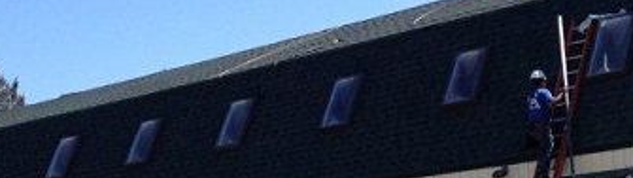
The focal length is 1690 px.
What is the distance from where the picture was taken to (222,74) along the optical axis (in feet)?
96.2

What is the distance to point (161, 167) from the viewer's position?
92.2ft

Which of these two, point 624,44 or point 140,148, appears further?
point 140,148

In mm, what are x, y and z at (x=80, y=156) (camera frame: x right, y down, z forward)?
(-4219, 1201, 30440)

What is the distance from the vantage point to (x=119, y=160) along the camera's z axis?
96.3 feet

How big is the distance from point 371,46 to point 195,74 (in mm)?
8224

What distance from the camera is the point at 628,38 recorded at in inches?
835

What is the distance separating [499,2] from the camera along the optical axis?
85.5 feet

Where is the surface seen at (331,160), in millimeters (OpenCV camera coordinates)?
(220, 1031, 24632)

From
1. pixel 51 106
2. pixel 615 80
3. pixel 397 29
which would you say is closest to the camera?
pixel 615 80

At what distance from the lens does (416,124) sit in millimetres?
23569

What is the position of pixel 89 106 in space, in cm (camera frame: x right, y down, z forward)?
(-418, 33, 3145)

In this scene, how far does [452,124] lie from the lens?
23.0 metres

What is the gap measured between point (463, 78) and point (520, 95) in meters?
1.38

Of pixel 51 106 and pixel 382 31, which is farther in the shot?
pixel 51 106

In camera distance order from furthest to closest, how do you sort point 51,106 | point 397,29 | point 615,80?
point 51,106, point 397,29, point 615,80

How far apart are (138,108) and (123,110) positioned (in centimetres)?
44

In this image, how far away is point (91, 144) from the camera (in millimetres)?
30374

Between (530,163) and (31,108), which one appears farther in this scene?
(31,108)

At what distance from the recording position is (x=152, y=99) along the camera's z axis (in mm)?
29632

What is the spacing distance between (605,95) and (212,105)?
8.90 meters

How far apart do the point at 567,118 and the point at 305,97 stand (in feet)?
20.5

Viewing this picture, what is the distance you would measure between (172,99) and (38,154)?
3933mm
